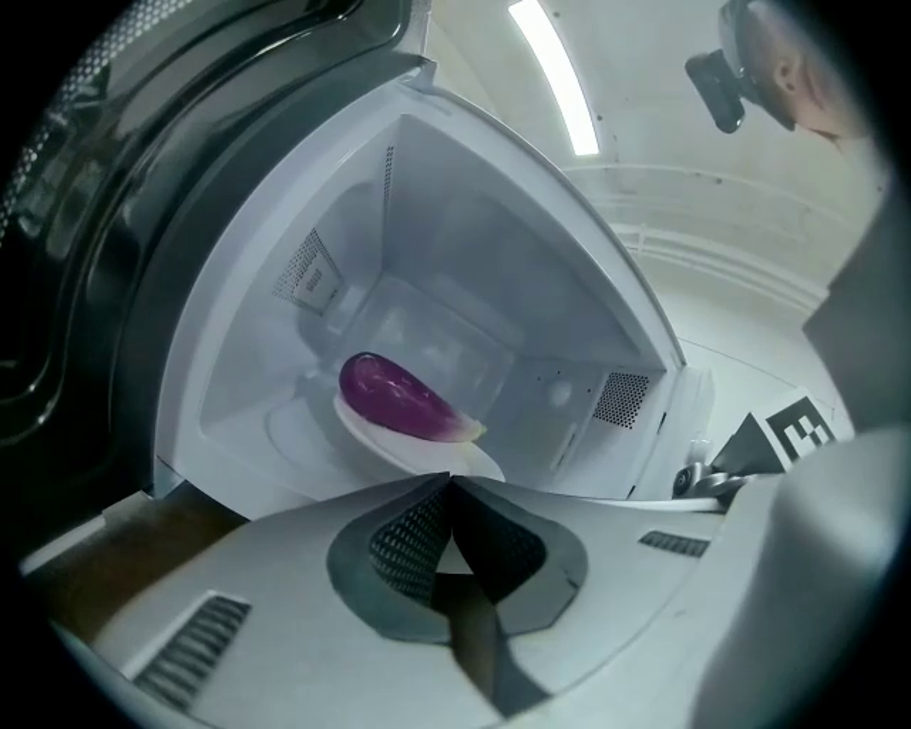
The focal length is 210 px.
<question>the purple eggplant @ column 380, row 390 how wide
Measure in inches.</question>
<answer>It's about 1.6 inches across.</answer>
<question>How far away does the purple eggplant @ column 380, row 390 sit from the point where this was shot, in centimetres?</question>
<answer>The camera is 14.6 centimetres from the purple eggplant @ column 380, row 390.</answer>
